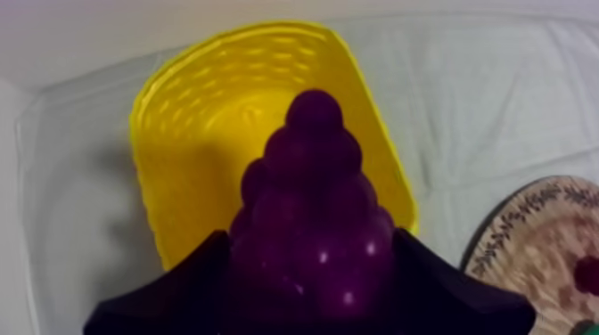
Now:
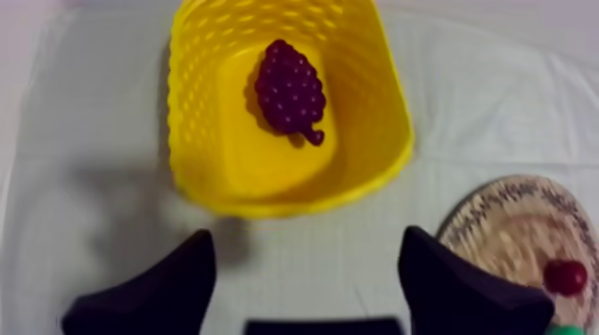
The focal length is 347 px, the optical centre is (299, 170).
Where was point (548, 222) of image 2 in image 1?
[575, 221]
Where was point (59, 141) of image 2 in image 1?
[63, 243]
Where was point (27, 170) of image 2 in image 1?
[42, 276]
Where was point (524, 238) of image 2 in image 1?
[551, 245]
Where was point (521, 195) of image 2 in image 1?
[543, 203]
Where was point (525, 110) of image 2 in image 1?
[537, 101]
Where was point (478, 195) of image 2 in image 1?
[498, 217]
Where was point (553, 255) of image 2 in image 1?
[582, 254]
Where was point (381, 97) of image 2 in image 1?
[376, 158]
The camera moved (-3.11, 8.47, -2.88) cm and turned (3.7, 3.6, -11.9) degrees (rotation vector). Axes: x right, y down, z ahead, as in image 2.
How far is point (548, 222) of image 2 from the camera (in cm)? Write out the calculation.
Match in image 1: (575, 221)
Lens distortion: too large to triangulate
Depth ≈ 37.1 cm
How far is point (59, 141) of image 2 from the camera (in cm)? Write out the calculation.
Match in image 1: (63, 243)
Lens distortion: too large to triangulate
Depth ≈ 35.6 cm
